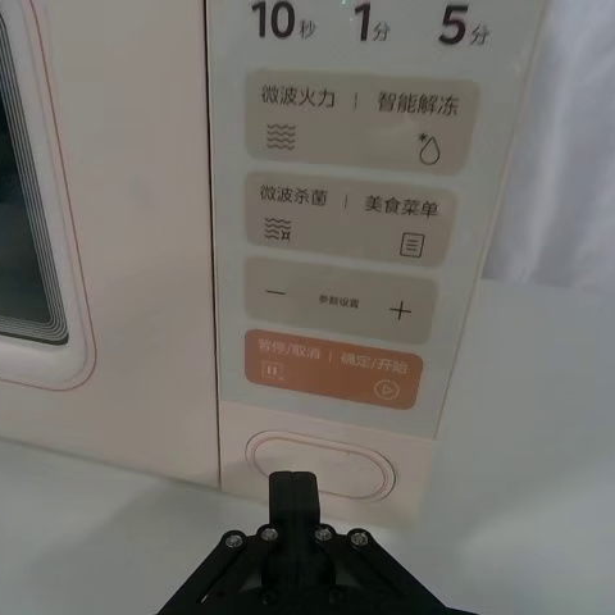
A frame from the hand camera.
Roughly how long would you say the orange key is?
A. 0.030 m
B. 0.058 m
C. 0.016 m
B
